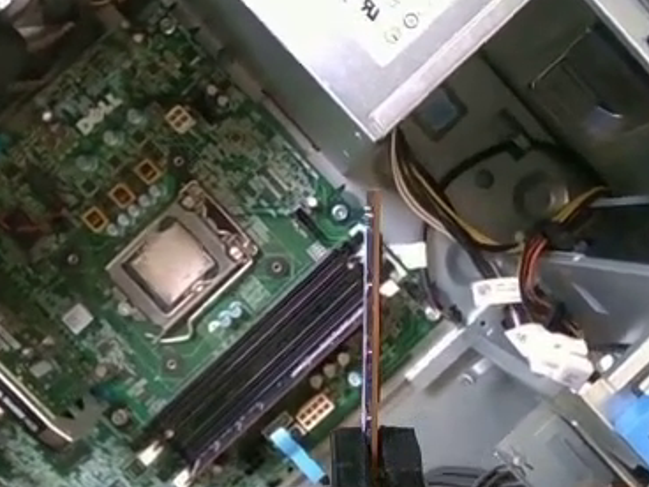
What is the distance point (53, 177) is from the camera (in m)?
0.360

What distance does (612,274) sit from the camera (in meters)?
0.260

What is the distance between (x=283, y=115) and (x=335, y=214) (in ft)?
0.196

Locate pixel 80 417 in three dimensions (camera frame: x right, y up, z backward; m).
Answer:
(-0.113, -0.080, -0.319)

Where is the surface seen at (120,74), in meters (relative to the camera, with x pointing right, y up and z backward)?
(-0.106, 0.087, -0.360)

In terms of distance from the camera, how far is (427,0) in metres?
0.223

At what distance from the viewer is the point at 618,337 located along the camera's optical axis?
12.77 inches

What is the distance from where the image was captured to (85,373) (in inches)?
13.64

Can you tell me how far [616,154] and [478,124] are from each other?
8.1 centimetres

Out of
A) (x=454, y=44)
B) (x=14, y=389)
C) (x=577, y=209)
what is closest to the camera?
(x=454, y=44)

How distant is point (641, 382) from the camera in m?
0.226

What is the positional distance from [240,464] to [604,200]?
8.90 inches

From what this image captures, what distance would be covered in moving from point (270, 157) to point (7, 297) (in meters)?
0.148

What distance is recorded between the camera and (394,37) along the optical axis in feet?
0.731

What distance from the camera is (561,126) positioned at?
36.1 cm

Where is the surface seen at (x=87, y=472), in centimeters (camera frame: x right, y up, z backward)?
(-12.5, -12.0, -36.5)

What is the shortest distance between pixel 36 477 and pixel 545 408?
0.263m

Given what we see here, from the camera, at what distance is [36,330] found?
0.338 metres

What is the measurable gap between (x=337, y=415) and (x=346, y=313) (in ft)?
0.173

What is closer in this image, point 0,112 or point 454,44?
point 454,44

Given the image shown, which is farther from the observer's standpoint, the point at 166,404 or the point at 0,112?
the point at 166,404

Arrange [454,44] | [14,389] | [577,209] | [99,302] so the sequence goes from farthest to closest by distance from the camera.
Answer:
[99,302]
[577,209]
[14,389]
[454,44]
